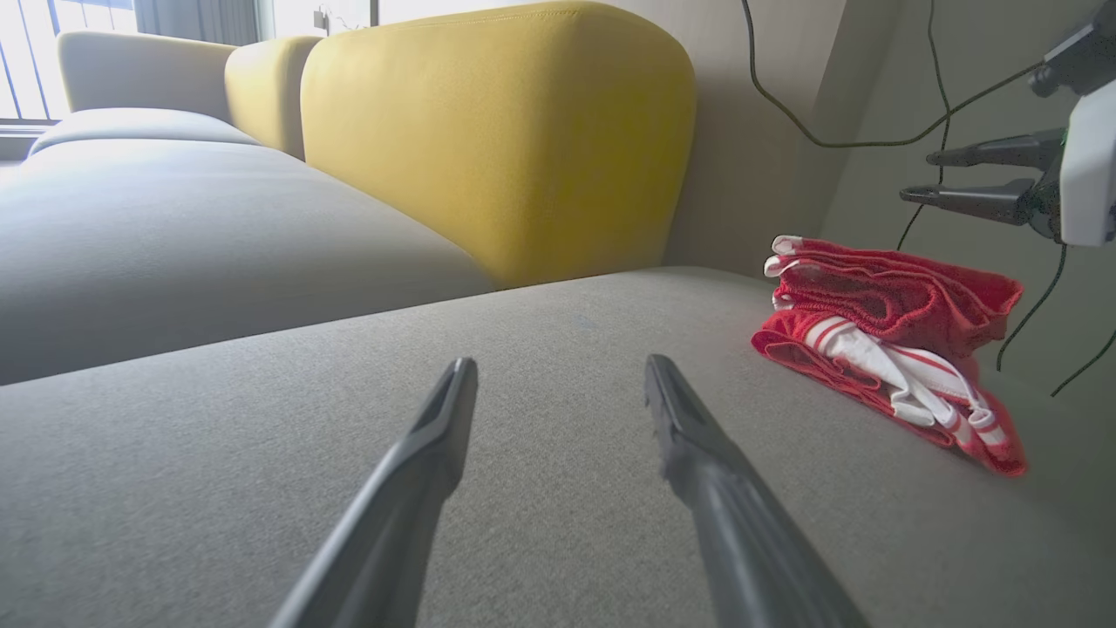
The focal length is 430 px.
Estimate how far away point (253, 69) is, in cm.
127.1
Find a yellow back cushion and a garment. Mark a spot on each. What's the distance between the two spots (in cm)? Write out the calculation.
Yellow back cushion: at (498, 131), depth ≈ 54.5 cm
Garment: at (888, 340), depth ≈ 28.5 cm
Difference across the image ≈ 38.8 cm
Depth difference = 54.5 - 28.5 = 26.0 cm
Straight-line distance = sqrt(difference across the image^2 + depth difference^2) = sqrt(38.8^2 + 26.0^2) = 46.7 cm
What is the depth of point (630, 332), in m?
0.32
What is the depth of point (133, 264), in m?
0.38
